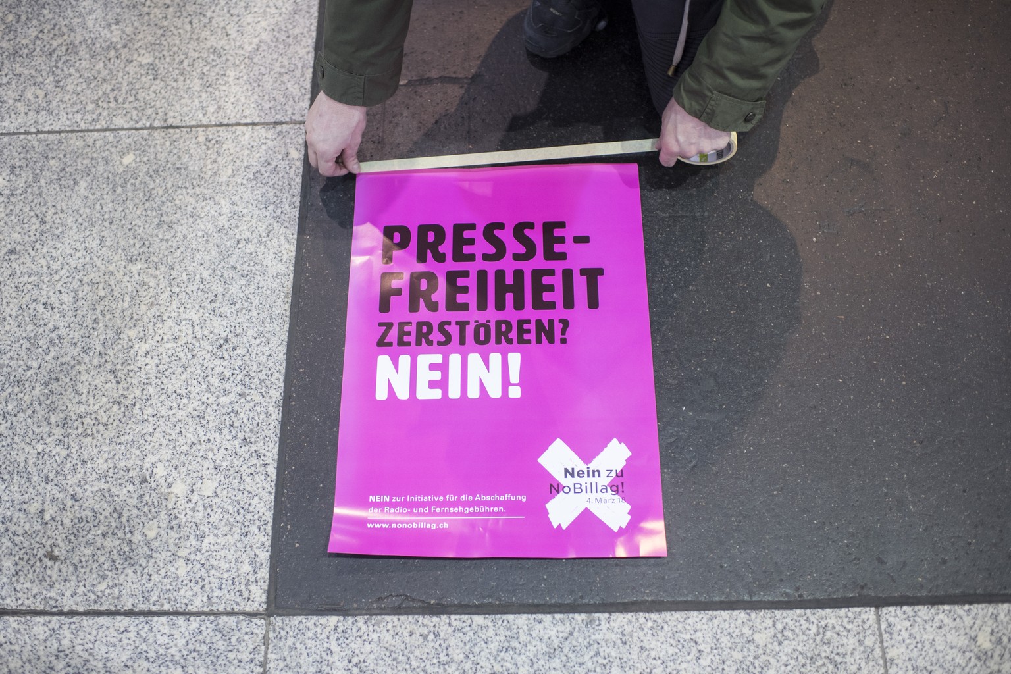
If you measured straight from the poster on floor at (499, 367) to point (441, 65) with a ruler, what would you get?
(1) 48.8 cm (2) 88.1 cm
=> (1) 48.8 cm
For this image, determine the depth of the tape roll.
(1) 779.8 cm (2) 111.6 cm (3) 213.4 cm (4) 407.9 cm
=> (2) 111.6 cm
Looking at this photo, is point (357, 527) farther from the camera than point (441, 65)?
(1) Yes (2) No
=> (2) No
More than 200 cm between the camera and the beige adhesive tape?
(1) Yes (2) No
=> (2) No
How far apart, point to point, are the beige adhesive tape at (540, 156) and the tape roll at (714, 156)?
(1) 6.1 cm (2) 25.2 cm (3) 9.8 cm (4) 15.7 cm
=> (2) 25.2 cm
